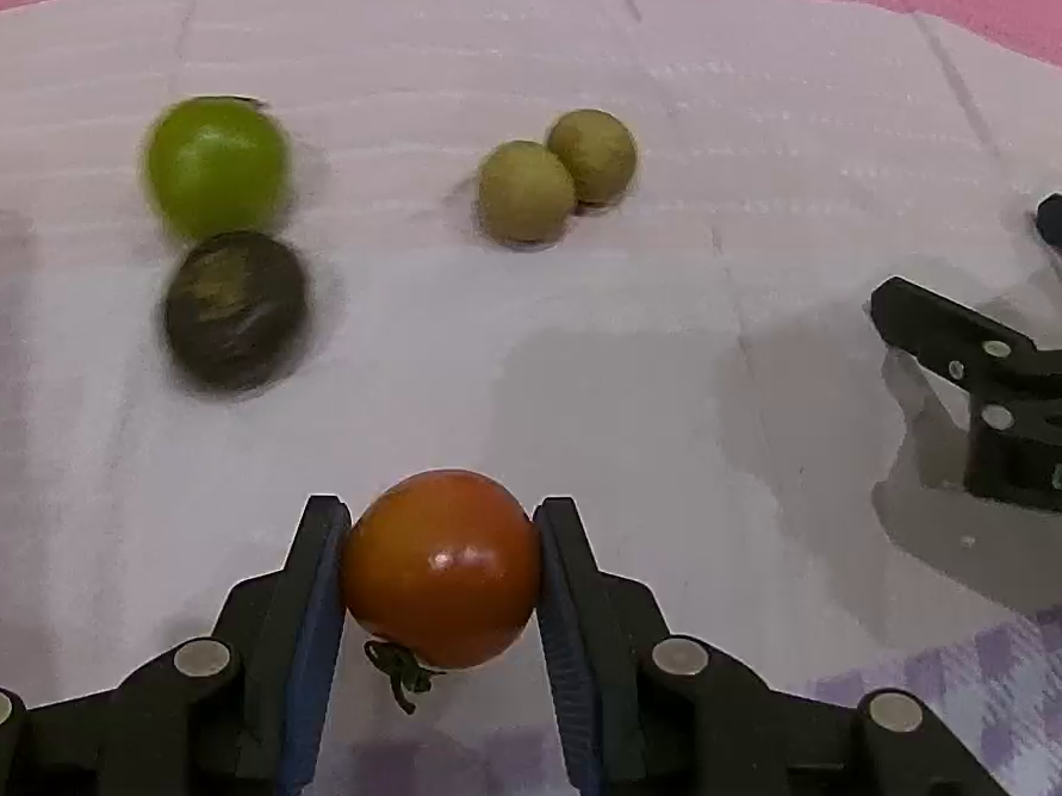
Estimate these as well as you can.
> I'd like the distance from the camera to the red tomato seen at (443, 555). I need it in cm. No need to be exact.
10 cm, roughly.
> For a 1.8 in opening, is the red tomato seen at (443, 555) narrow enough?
yep
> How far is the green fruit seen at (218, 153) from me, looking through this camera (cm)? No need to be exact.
Approximately 16 cm.
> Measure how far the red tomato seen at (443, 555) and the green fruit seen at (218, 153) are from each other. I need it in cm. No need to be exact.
They're about 11 cm apart.
